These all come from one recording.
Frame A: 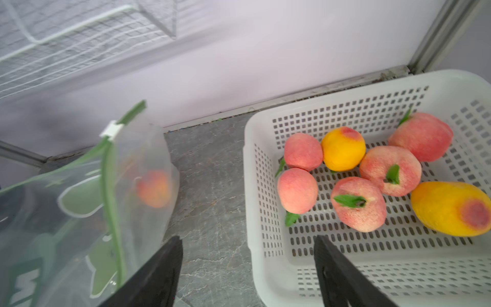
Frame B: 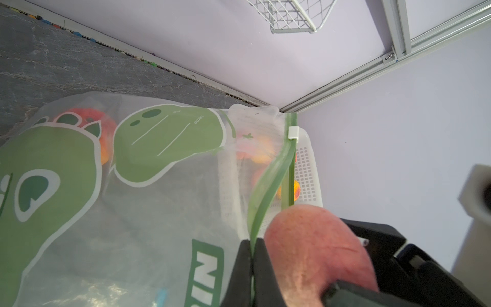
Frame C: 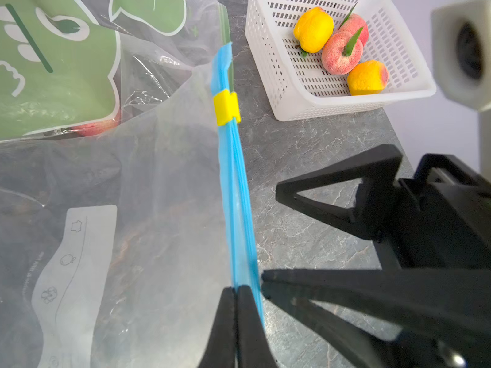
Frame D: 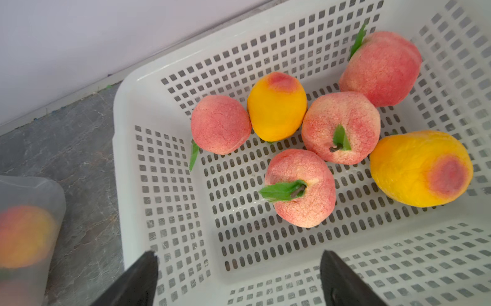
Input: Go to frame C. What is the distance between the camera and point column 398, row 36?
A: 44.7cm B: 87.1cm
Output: A
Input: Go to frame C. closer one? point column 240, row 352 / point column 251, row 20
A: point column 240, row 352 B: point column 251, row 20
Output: A
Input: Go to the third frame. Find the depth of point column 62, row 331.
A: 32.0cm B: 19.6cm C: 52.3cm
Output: B
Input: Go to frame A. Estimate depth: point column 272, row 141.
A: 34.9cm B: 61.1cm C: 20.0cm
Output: A
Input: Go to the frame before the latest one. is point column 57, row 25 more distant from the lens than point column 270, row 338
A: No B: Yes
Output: A
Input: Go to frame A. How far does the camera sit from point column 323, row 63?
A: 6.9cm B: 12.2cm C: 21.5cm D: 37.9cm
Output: D
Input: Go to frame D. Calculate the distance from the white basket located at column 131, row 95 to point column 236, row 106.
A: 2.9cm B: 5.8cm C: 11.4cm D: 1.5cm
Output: C
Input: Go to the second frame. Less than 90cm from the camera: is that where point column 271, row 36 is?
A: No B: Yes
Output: B
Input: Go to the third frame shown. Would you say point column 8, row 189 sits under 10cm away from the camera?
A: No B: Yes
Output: A
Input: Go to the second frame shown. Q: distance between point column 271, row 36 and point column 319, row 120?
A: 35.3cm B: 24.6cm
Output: A
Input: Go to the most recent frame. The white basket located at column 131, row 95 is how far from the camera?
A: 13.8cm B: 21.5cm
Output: B
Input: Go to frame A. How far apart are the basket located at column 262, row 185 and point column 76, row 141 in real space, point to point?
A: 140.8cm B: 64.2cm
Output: B
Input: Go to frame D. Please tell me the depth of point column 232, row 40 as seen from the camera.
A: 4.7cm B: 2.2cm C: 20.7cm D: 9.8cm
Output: C
